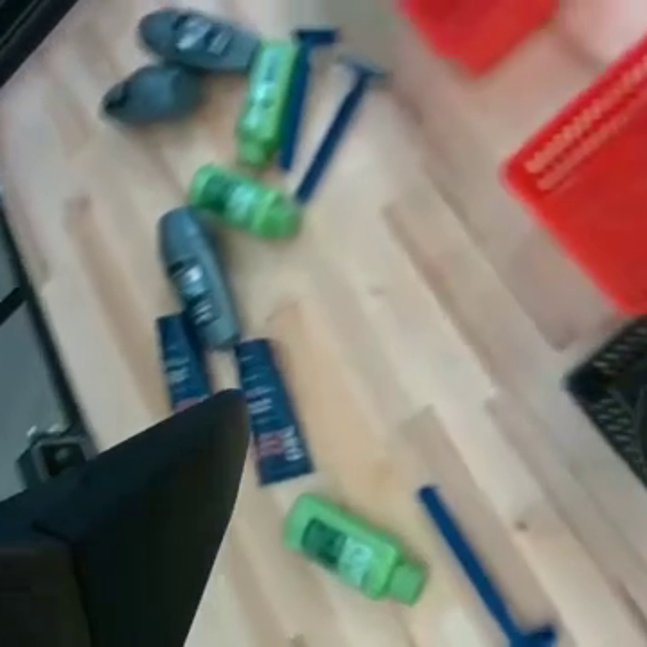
### 15 mm of clearance, enough for the green tube at (329, 536)?
nope

